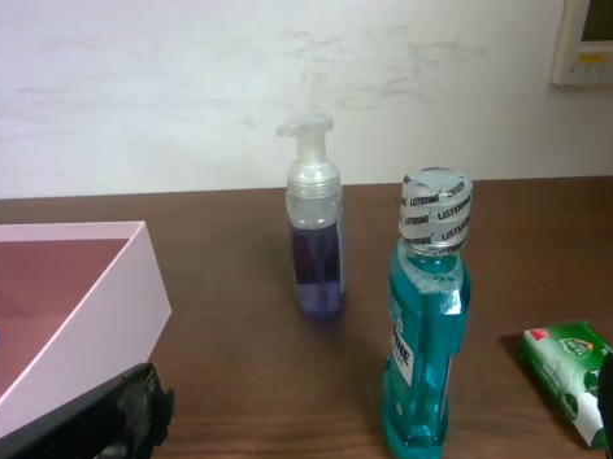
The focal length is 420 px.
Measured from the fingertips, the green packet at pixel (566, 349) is 0.249 metres away.
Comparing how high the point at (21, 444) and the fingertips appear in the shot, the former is lower.
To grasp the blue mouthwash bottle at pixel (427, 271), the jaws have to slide right.
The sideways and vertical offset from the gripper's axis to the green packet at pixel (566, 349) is 0.142 metres right and 0.125 metres down.
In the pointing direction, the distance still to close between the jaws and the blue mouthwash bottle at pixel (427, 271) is 0.094 metres.
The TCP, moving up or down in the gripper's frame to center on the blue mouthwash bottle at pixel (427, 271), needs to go 0.024 metres down.
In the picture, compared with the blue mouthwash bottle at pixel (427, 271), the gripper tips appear lower.
